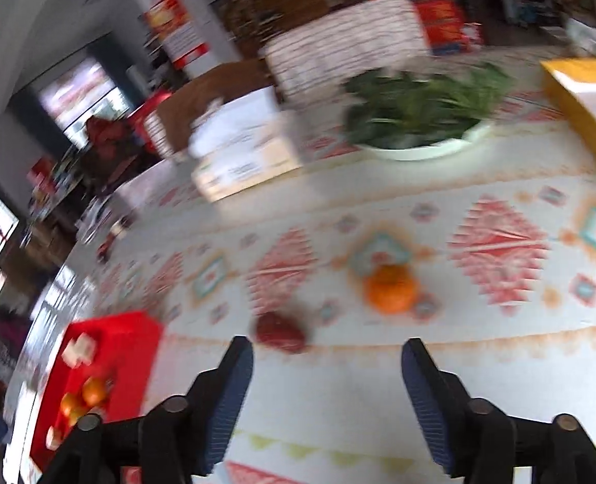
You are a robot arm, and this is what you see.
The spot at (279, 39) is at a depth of 28in.
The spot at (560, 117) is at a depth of 9in.
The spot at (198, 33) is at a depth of 80in.
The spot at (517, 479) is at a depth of 4in.
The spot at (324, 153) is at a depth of 15in.
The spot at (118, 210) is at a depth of 29in.
